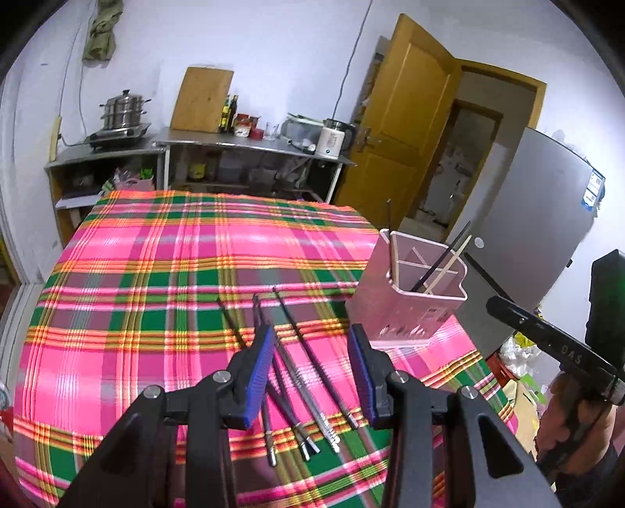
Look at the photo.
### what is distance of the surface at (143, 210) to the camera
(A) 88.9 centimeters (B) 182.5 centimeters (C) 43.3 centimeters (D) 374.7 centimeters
(C)

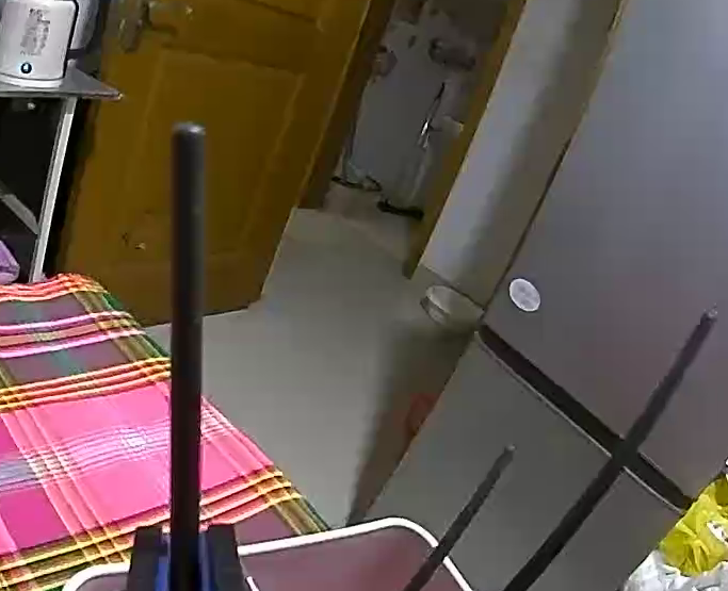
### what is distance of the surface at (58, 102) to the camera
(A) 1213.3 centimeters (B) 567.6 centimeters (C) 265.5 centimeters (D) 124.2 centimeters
(D)

